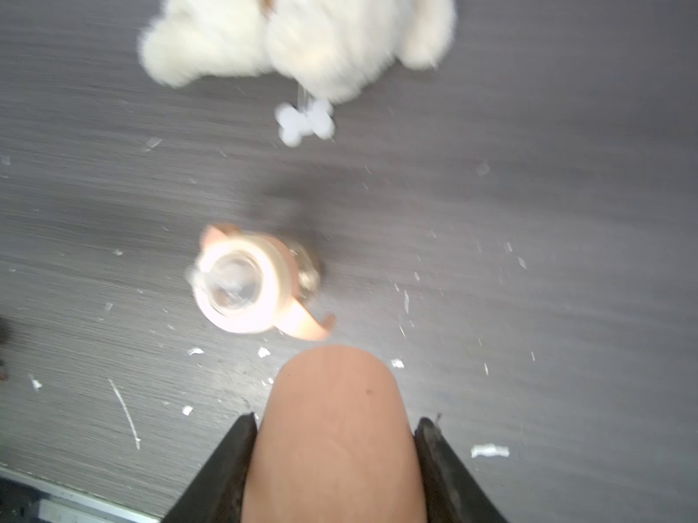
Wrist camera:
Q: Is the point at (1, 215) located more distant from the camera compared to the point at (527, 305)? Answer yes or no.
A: Yes.
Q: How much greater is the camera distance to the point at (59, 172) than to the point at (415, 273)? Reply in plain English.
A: Behind the point at (415, 273), at a greater camera distance, sits the point at (59, 172), by 4.8cm.
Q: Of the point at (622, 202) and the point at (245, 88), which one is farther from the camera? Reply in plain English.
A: Given the point at (245, 88) and the point at (622, 202), the farther one from the lens is the point at (245, 88).
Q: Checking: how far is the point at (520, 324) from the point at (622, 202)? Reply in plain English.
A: From the point at (520, 324) to the point at (622, 202) it is 13.1cm.
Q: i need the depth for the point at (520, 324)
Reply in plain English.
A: The point at (520, 324) has a depth from the camera of 26.9cm.
